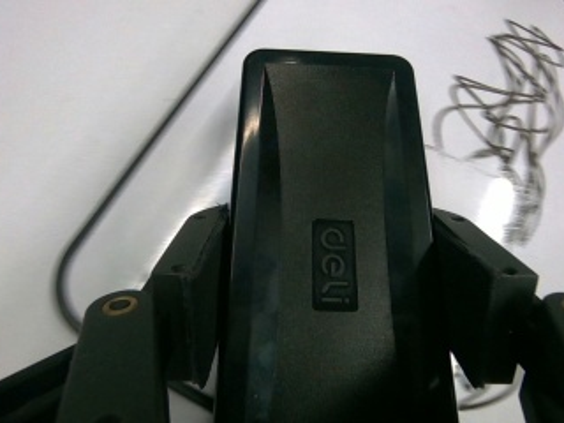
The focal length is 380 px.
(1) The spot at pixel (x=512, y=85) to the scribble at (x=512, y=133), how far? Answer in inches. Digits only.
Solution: 0.9
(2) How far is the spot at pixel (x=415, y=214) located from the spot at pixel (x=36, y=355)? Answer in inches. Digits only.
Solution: 4.3
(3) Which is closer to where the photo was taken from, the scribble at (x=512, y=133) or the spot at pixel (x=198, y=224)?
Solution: spot at pixel (x=198, y=224)
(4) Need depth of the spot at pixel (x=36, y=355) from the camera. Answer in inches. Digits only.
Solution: 4.3
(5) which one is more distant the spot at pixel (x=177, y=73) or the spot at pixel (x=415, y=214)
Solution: spot at pixel (x=177, y=73)
